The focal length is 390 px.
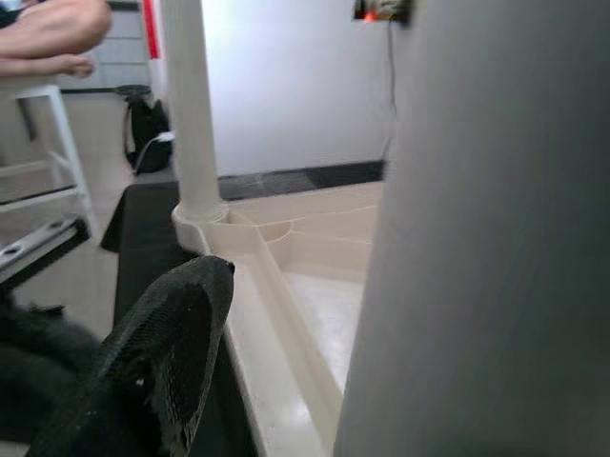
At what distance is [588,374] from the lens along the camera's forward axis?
0.216 ft

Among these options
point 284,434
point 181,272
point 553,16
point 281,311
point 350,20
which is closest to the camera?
point 553,16

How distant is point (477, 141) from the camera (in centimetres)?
6.4

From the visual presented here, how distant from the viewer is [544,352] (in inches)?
2.62

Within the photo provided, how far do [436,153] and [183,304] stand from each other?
0.183ft

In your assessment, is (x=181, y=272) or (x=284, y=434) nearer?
(x=181, y=272)

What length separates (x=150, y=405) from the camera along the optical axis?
2.46 inches

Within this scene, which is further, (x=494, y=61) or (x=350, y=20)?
(x=350, y=20)

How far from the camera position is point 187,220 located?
0.377 m

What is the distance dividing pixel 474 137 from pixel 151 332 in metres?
0.064

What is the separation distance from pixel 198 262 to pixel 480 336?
6.2 cm

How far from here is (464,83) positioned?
0.065m

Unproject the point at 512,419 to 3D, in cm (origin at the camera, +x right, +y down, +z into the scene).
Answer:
(3.9, 3.7, 7.2)

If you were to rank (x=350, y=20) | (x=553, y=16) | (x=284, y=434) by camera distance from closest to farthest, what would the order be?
(x=553, y=16), (x=284, y=434), (x=350, y=20)

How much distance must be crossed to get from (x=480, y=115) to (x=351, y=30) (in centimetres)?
81.3

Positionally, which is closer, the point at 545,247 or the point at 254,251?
the point at 545,247

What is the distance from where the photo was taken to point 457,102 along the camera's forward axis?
0.218 ft

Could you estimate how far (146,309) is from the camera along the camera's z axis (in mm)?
70

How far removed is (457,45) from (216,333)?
2.96 inches

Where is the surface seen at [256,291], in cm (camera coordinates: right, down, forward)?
(-3.8, 5.5, 32.0)

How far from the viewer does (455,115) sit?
0.220ft

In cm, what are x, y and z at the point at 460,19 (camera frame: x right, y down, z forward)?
(2.6, -3.5, 6.4)

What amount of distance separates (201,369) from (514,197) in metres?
0.066
